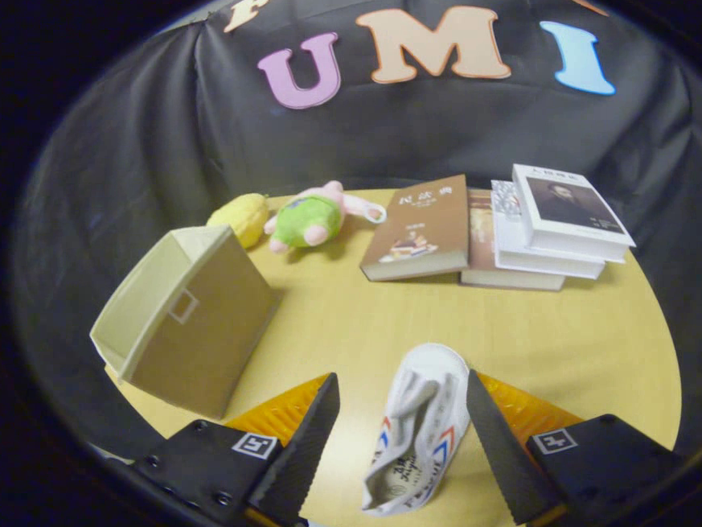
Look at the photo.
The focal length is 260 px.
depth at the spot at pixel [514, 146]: 21.2 inches.
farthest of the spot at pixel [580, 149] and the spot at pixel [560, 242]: The spot at pixel [580, 149].
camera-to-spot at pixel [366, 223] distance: 21.8 inches.
